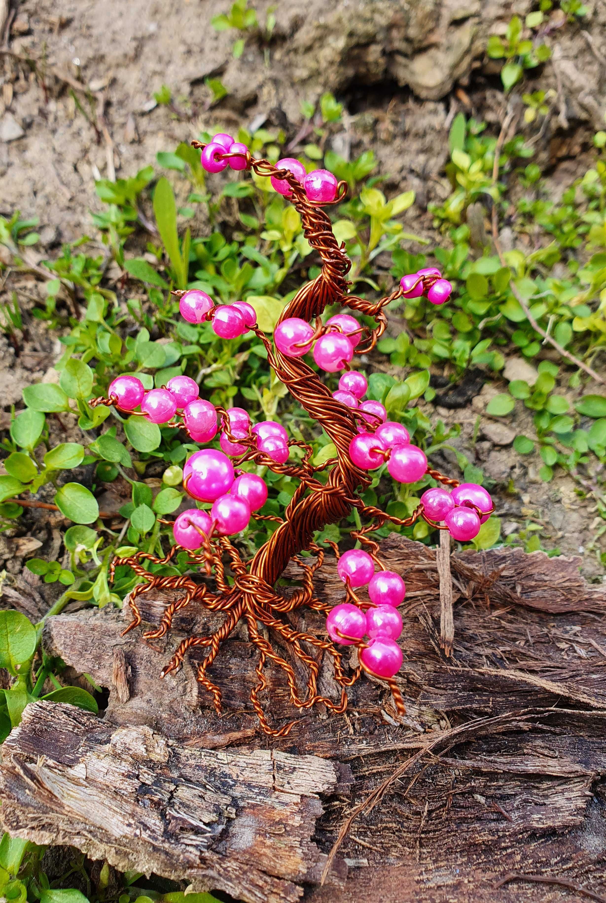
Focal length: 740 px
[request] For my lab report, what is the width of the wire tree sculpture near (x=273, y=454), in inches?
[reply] 3.4 in
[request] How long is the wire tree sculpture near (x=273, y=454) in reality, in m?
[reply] 0.126 m
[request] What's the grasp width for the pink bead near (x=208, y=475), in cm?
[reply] 1.1 cm
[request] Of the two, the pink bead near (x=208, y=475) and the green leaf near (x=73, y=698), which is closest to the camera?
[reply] The pink bead
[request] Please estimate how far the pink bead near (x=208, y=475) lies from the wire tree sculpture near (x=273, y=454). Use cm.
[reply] 2.2 cm
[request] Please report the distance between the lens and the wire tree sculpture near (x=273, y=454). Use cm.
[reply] 17.2 cm
